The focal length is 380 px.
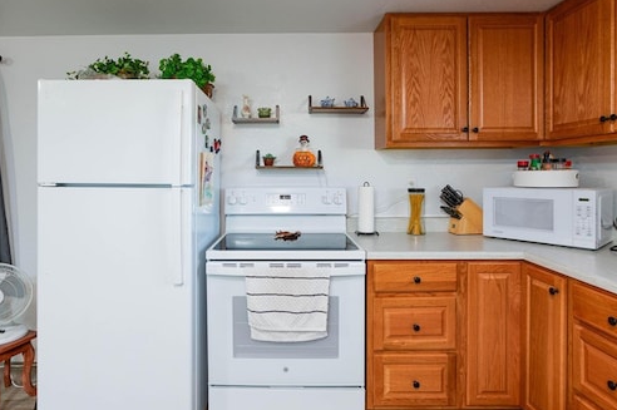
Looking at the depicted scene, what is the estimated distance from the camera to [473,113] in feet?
7.72

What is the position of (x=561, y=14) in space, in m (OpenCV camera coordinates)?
(1.42, -1.08, 2.21)

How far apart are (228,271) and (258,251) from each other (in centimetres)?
18

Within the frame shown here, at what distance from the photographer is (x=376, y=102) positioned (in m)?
2.57

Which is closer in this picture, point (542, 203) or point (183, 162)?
point (183, 162)

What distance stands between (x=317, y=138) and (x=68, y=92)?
1554 mm

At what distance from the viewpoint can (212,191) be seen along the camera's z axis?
2.23 metres

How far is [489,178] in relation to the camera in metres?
2.75

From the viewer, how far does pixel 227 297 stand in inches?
75.2

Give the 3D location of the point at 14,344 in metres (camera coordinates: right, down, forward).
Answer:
(-1.62, 0.77, 2.01)

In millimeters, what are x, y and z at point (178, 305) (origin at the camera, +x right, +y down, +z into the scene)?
(-615, 469, 1769)

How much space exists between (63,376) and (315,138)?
1977mm

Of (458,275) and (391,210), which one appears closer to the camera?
(458,275)

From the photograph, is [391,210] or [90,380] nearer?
[90,380]

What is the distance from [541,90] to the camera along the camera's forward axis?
2351 mm

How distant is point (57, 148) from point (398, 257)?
1.74m

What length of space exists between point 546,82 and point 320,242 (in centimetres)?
165

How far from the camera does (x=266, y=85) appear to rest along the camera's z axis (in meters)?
2.59

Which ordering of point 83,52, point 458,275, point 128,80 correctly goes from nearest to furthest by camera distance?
point 128,80 < point 458,275 < point 83,52

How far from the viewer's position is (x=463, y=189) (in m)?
2.74

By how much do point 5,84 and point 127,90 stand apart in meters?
1.52

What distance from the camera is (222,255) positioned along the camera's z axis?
1885 mm

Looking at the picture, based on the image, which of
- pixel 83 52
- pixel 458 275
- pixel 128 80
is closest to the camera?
pixel 128 80
